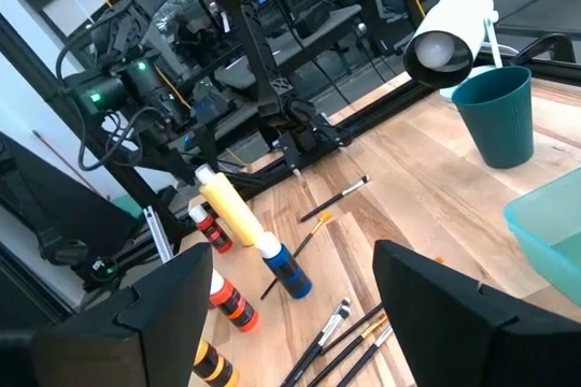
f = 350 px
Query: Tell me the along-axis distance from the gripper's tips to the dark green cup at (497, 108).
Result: 30.3 cm
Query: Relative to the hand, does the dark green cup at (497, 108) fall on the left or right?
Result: right
